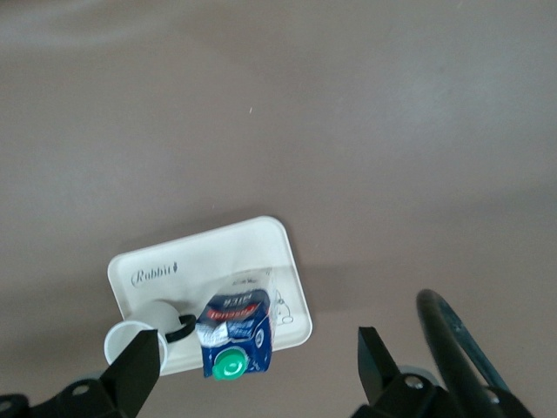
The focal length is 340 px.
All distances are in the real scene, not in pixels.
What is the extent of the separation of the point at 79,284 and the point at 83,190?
166 mm

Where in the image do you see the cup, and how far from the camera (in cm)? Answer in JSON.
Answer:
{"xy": [153, 317], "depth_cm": 50.9}

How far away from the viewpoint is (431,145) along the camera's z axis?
0.499 m

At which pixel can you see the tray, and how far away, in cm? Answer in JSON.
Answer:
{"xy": [261, 244], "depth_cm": 53.5}

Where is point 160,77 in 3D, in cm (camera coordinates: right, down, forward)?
(-18.4, -20.5, 51.4)

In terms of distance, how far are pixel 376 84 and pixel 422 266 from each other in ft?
0.940

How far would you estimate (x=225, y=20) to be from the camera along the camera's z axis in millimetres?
493

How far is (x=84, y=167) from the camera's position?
547 millimetres

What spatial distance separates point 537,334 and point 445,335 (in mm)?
568

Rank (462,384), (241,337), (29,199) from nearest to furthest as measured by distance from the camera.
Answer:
(462,384), (241,337), (29,199)

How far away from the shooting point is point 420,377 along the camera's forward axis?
0.105 m

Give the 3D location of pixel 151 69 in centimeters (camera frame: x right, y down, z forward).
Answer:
(-19.8, -21.7, 51.4)

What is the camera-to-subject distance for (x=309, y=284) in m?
0.547

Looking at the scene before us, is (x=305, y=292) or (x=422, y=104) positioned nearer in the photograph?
(x=422, y=104)

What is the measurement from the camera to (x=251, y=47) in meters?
0.497

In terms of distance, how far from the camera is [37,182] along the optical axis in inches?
21.97

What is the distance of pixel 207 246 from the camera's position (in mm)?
545

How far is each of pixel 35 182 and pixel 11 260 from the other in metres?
0.151

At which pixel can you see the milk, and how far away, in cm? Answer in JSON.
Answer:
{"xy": [236, 327], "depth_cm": 35.5}

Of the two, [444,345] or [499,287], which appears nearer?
[444,345]
